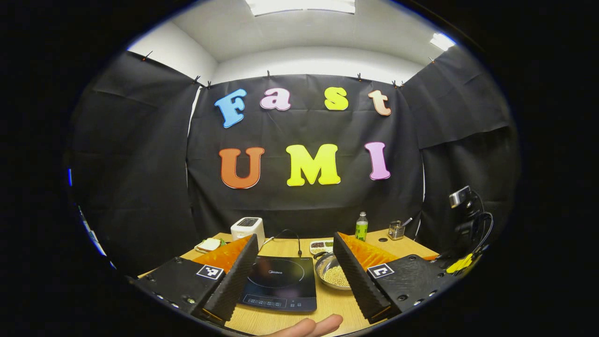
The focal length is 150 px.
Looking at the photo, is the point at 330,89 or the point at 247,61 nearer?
the point at 330,89

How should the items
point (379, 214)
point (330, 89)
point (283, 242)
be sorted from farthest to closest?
point (330, 89) > point (379, 214) > point (283, 242)

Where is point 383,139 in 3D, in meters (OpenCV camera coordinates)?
(0.614, -0.253, 0.920)

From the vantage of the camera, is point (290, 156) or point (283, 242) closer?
point (283, 242)

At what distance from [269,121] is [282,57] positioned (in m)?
1.36

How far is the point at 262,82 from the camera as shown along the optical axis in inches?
40.08

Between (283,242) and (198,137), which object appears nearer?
(283,242)

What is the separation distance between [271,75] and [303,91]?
534 millimetres

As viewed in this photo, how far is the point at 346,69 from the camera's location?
118.3cm

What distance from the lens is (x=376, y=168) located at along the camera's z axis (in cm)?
89.8

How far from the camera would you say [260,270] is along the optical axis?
0.40 m

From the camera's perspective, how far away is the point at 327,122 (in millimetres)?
957

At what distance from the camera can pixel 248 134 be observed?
0.95 meters

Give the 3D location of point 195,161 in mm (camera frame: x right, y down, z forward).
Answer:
(-734, -72, 893)

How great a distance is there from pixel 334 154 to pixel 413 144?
26.40 inches

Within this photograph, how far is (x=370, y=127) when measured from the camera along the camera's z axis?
0.95 metres

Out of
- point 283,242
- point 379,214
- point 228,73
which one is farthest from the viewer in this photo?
point 228,73

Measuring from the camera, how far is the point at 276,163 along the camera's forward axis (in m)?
0.93

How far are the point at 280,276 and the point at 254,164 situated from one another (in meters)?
0.73

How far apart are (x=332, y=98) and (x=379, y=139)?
48.5 centimetres

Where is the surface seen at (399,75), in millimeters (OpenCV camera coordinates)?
(1176, -1247, 1075)

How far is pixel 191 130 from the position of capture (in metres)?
0.92

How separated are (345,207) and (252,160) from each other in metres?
0.69
